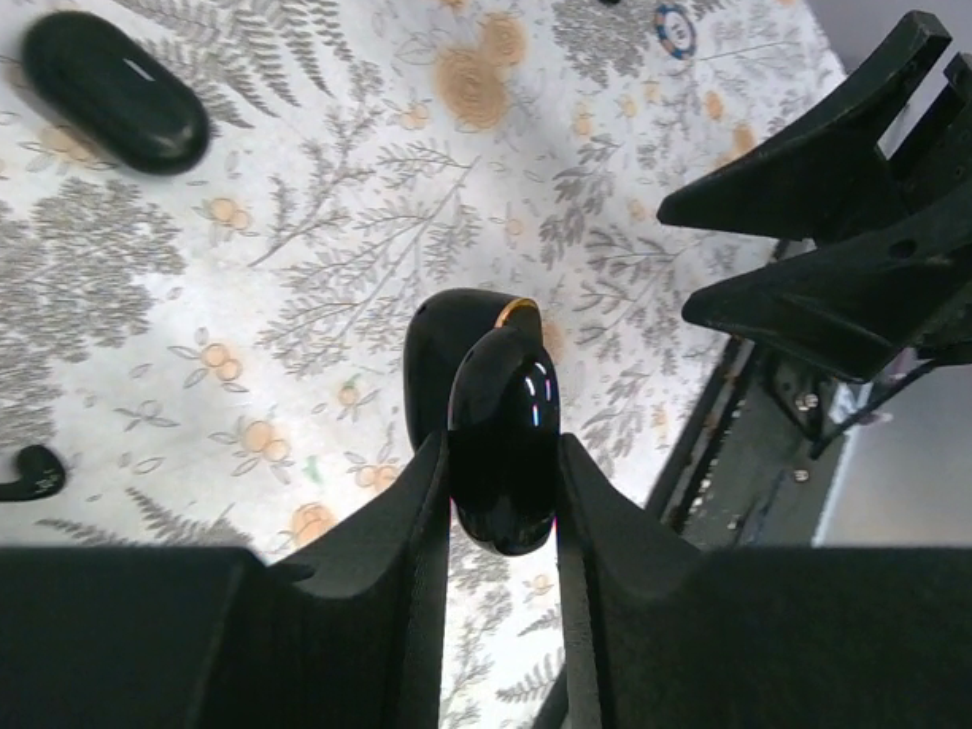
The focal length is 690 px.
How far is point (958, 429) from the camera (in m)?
0.67
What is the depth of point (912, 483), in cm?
59.6
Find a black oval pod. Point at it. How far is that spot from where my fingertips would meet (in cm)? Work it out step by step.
Where the fingertips would meet: pixel (509, 441), depth: about 14.9 cm
Black oval pod: pixel (92, 73), depth: about 24.0 cm
Ahead = object depth - fingertip depth = 24.0 - 14.9 = 9.1 cm
Right of the fingertips: about -14.9 cm
Down from the fingertips: about -11.9 cm
Distance = sqrt(ahead^2 + right^2 + down^2) = sqrt(9.1^2 + (-14.9)^2 + (-11.9)^2) = 21.1 cm
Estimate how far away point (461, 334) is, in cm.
15.0
